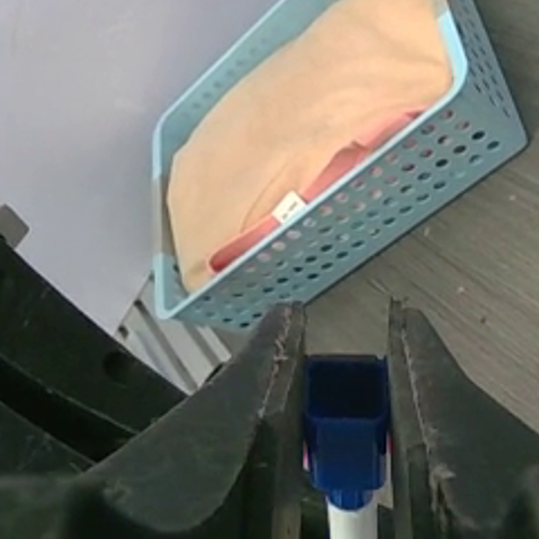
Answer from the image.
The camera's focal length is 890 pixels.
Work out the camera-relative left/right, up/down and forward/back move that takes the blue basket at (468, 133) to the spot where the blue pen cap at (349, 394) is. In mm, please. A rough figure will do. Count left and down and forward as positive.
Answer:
[69, 75, -397]
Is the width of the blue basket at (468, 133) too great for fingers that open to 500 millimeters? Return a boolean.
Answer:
False
